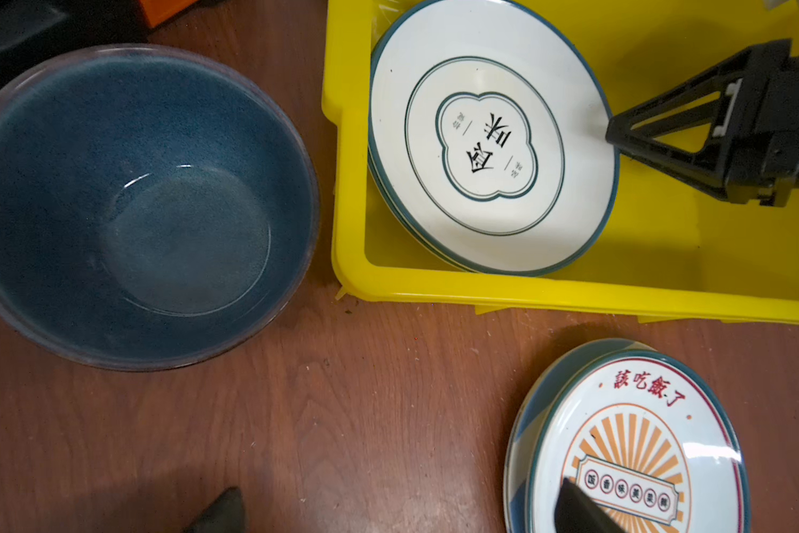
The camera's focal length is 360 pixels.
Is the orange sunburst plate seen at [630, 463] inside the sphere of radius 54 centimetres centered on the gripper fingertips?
Yes
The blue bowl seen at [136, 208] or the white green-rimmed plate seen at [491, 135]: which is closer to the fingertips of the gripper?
The blue bowl
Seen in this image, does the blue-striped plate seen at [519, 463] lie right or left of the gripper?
Right
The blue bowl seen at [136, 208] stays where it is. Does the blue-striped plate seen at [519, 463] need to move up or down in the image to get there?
Up
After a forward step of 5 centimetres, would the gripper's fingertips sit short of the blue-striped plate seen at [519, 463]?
Yes
